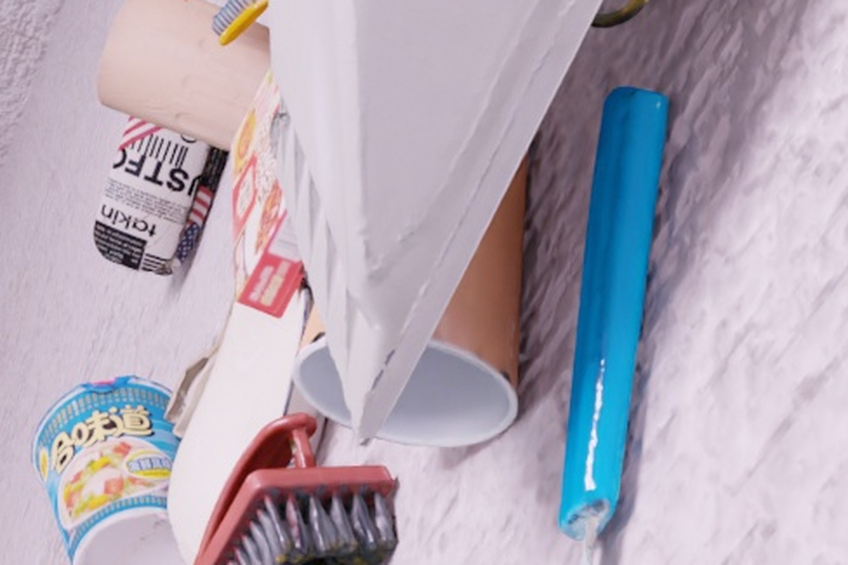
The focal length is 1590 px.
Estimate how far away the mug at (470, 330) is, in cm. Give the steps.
Edge pixels: (529, 155), (313, 409)
Actual size: about 12.1 cm
Size in the image = sqrt((529 - 313)^2 + (409 - 155)^2) = 333 px
Distance from the camera = focal length * actual size / size in the image = 1590 * 12.1 / 333 = 57.8 cm
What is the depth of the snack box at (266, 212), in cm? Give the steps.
Edge pixels: (264, 78), (283, 314)
Actual size: about 11.6 cm
Size in the image = sqrt((283 - 264)^2 + (314 - 78)^2) = 237 px
Distance from the camera = focal length * actual size / size in the image = 1590 * 11.6 / 237 = 77.8 cm
